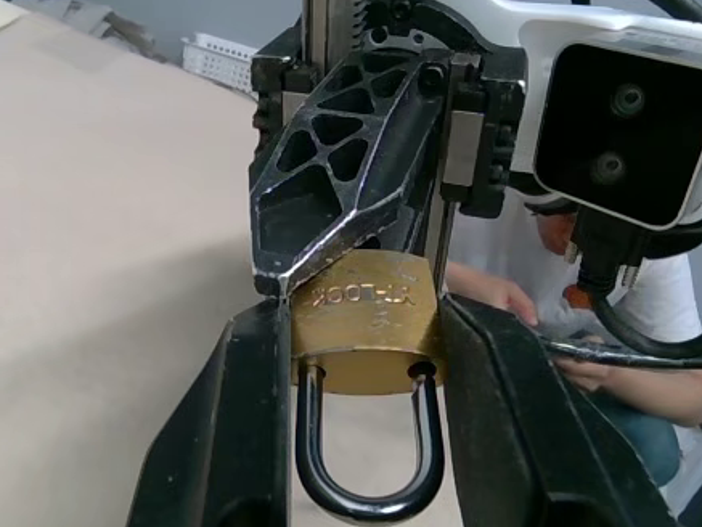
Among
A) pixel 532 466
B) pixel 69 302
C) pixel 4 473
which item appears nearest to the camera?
pixel 532 466

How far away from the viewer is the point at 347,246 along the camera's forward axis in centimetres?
10.6

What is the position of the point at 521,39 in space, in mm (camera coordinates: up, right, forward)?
(57, 43, 166)

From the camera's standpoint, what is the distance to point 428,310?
98 mm

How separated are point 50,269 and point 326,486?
0.755ft

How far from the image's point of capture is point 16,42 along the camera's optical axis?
0.497 meters

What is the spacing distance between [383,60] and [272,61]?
27 millimetres

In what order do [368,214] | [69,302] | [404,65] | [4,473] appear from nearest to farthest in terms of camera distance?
[368,214] → [404,65] → [4,473] → [69,302]

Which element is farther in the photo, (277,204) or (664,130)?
(664,130)

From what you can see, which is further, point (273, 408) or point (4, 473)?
point (4, 473)

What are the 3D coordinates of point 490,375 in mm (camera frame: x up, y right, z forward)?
(-13, 16, 75)

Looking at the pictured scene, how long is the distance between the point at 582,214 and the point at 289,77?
0.295 feet

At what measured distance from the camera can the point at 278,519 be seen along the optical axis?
2.35 inches

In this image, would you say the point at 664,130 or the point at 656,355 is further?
the point at 656,355

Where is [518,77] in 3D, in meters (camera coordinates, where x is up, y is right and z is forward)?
(0.042, 0.037, 0.146)

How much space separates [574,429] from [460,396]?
23 millimetres

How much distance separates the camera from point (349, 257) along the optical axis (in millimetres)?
105

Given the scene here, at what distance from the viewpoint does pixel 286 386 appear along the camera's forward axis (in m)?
0.073

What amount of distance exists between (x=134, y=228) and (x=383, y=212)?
0.251 metres

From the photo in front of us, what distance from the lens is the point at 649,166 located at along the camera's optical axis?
155 mm

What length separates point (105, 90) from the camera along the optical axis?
48.6 cm

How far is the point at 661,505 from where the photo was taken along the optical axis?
62mm

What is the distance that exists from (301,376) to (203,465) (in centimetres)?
3.1
